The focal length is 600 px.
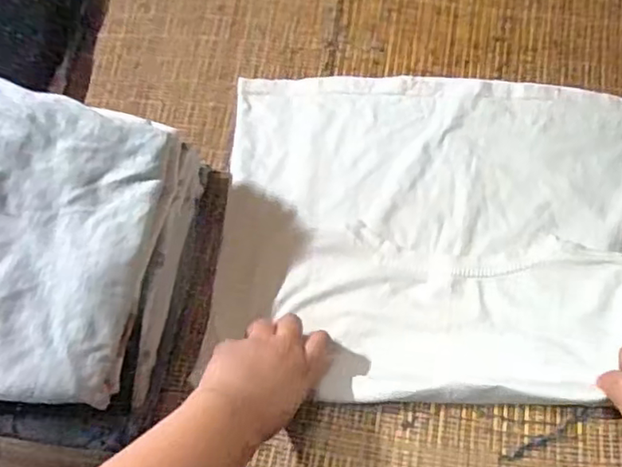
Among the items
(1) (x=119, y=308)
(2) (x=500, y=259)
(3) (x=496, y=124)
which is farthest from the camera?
(3) (x=496, y=124)

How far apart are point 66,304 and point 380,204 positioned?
0.283 metres

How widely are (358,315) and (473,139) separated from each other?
222 mm

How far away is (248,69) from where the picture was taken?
0.687m

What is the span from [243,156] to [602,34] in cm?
40.8

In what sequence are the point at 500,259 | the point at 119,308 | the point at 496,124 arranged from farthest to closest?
the point at 496,124 > the point at 500,259 > the point at 119,308

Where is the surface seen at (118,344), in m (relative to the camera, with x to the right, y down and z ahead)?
(-0.131, 0.081, 0.458)

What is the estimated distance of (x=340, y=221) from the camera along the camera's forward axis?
0.586m

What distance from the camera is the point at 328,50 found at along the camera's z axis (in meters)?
0.681

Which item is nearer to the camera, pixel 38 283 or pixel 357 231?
pixel 38 283

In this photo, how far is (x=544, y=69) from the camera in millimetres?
621

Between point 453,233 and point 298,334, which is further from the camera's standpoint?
point 453,233

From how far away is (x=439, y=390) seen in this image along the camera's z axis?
18.79 inches

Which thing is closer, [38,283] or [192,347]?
[38,283]

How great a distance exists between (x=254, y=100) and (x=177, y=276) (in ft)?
0.708

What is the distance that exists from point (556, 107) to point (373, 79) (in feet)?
0.642

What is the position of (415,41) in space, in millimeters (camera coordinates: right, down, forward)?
(119, -208, 663)

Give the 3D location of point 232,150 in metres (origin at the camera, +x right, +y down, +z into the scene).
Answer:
(-0.073, -0.082, 0.648)

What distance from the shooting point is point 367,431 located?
48.8 cm

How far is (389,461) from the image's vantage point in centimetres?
47.0

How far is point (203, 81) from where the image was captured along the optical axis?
69.1cm

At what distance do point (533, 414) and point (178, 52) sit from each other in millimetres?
527

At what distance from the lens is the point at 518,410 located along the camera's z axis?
0.473 metres
